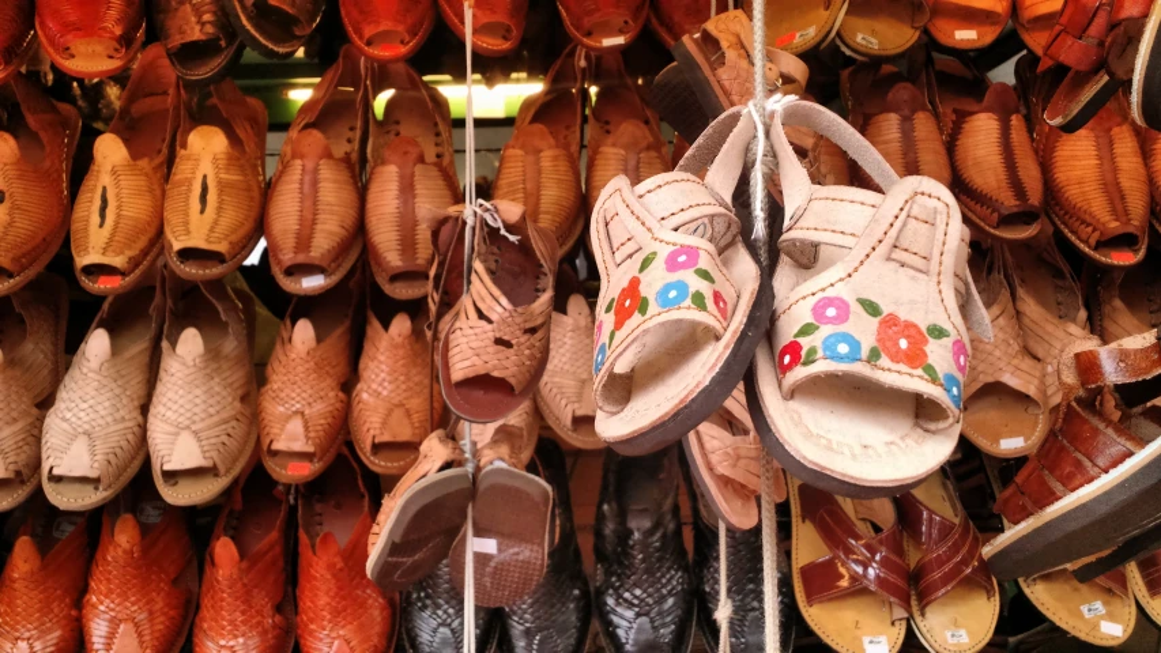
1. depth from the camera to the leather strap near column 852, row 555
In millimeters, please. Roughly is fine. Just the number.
1134
